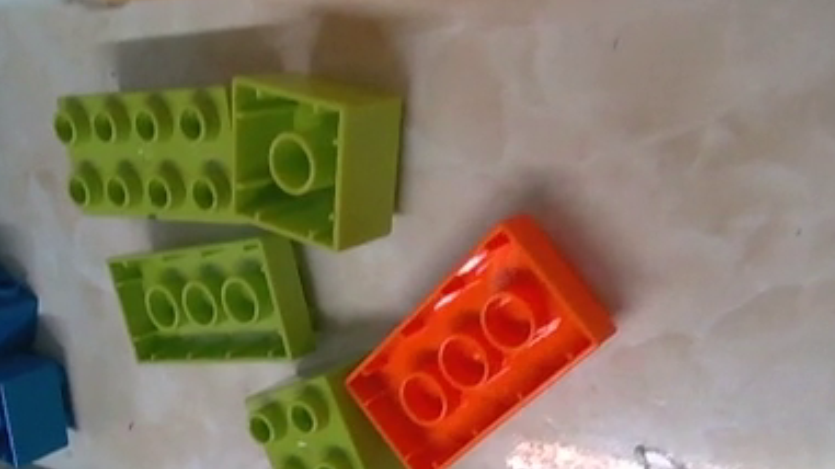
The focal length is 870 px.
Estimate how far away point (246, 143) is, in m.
0.19
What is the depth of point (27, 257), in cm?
28.5
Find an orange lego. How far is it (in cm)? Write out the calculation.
Location: (513, 318)
Endpoints: (432, 295), (520, 404)
Size in the image = sqrt((520 - 432)**2 + (404 - 295)**2) = 140 px
True size ~ 3.1 cm
Depth = focal length * true size / size in the image = 870 * 3.1 / 140 = 19.3 cm
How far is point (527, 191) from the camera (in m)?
0.18
